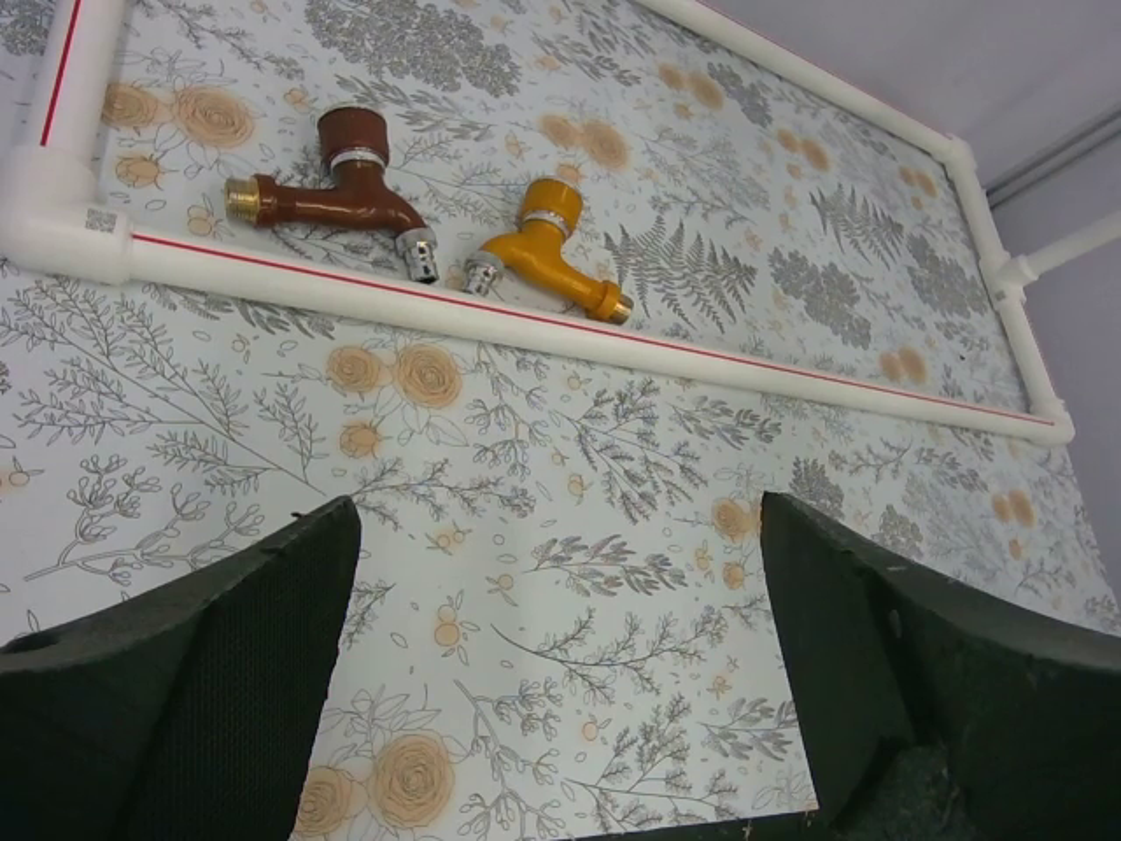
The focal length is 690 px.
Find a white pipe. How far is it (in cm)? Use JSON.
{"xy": [1092, 237], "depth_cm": 71.8}
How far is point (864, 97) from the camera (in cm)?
77.9
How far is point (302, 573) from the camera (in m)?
0.115
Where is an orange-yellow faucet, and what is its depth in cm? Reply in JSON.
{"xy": [528, 253], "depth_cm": 42.1}
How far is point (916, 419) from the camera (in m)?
0.628
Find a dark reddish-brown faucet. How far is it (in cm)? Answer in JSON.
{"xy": [359, 202], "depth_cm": 37.1}
